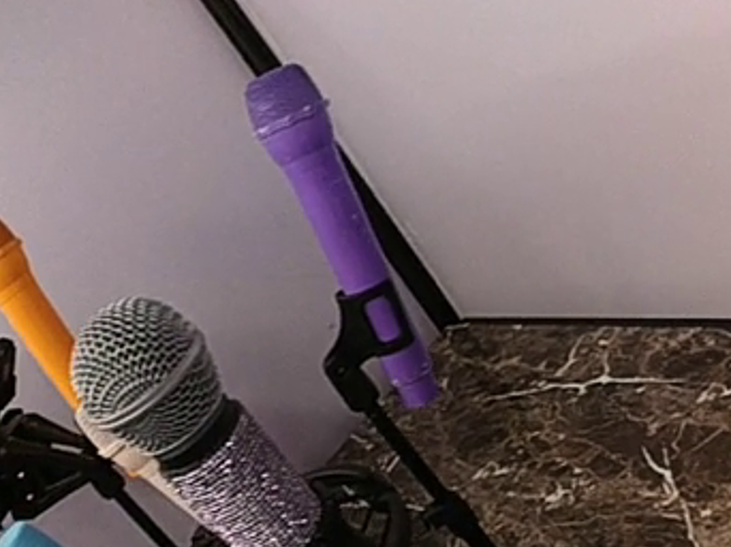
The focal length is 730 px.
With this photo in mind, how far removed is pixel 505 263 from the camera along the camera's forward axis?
3.134 feet

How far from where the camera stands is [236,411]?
0.260 m

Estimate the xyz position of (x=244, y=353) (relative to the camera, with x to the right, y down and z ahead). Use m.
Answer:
(-0.163, 0.106, 0.978)

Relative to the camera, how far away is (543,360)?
0.852 m

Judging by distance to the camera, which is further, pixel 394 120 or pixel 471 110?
pixel 394 120

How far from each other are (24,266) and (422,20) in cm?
48.5

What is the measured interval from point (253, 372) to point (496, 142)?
445mm

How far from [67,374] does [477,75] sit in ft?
1.666

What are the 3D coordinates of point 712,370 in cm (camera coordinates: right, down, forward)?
(33.7, 9.0, 65.3)

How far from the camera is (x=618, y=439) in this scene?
65.8 centimetres

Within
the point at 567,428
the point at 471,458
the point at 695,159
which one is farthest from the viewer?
the point at 471,458

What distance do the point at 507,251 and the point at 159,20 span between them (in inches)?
22.20

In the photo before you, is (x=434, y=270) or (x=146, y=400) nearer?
(x=146, y=400)

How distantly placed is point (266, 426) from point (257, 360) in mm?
92

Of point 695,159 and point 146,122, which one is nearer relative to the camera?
point 695,159

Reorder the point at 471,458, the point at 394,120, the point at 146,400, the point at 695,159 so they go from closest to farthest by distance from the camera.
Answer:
the point at 146,400 → the point at 695,159 → the point at 471,458 → the point at 394,120

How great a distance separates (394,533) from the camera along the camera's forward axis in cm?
27.1

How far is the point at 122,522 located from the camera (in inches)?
34.14

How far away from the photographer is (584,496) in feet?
2.044

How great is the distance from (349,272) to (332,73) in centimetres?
55.7

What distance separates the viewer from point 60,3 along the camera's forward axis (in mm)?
869

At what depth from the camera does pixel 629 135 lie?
67.1cm

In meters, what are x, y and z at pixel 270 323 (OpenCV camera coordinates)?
(-0.130, 0.068, 0.999)
